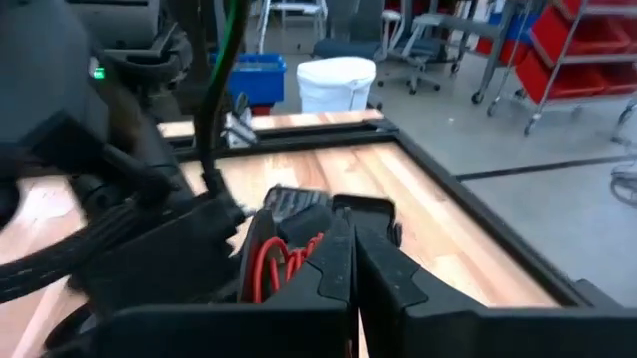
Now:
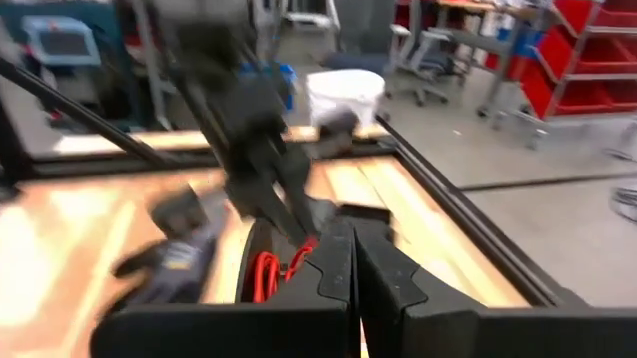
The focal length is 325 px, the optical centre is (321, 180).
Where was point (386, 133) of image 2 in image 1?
[382, 118]
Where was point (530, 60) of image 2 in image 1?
[524, 44]
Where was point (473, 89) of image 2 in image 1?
[466, 75]
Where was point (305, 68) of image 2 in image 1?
[295, 58]
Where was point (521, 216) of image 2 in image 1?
[520, 202]
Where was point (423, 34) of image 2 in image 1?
[414, 20]
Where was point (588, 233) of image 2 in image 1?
[588, 217]
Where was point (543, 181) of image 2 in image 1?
[540, 166]
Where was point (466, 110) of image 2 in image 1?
[459, 97]
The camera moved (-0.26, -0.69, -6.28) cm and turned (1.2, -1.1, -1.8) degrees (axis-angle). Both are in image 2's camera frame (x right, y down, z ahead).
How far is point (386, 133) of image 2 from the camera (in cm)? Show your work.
In image 1: (382, 118)
Lens distortion: small
Without the rotation = (382, 118) rotated by (-1.2, 1.1, 1.8) degrees = (390, 127)
Disparity in y = 127 - 133 = -6 px, too small to triangulate
Estimated depth ≈ 81.2 cm
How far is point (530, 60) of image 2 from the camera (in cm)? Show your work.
In image 1: (524, 44)
Lens distortion: small
Without the rotation = (524, 44) rotated by (-1.2, 1.1, 1.8) degrees = (535, 57)
Disparity in x = 535 - 530 = 5 px, too small to triangulate
Estimated depth ≈ 282.2 cm
